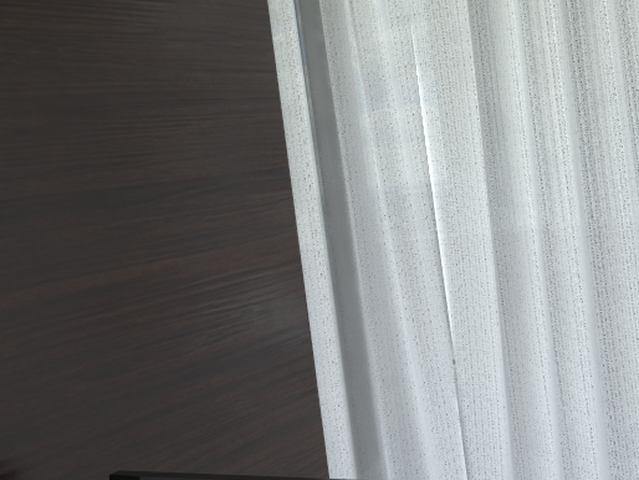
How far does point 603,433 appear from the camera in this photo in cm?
252

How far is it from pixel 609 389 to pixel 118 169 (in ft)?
4.34

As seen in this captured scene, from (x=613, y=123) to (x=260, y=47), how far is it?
0.90 m

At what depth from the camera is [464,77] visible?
264cm

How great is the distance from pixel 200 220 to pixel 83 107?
300 millimetres

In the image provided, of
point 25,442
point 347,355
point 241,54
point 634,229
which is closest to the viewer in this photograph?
point 25,442

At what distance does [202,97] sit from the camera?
1.85m

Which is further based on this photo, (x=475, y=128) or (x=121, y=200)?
(x=475, y=128)

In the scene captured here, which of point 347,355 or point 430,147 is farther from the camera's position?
point 347,355

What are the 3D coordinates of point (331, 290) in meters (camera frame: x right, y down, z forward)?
(0.03, 0.13, 2.94)

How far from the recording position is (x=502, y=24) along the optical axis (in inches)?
100

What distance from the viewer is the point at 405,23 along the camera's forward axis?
8.78 ft

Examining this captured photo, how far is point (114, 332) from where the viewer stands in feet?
5.42

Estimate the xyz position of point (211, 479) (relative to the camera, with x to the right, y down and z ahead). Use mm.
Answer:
(-132, 296, 1394)

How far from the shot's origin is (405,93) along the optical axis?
2688 millimetres

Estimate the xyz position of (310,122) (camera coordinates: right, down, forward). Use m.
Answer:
(-0.02, -0.31, 2.91)

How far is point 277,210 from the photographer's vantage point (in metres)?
2.01

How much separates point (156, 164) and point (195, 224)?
129 millimetres

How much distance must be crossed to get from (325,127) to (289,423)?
105 centimetres

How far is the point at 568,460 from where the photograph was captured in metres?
2.58

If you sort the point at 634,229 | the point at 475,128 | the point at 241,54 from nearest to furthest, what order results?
the point at 241,54 → the point at 634,229 → the point at 475,128

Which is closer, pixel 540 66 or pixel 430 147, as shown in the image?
pixel 540 66

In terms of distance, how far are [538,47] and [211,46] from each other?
94 cm
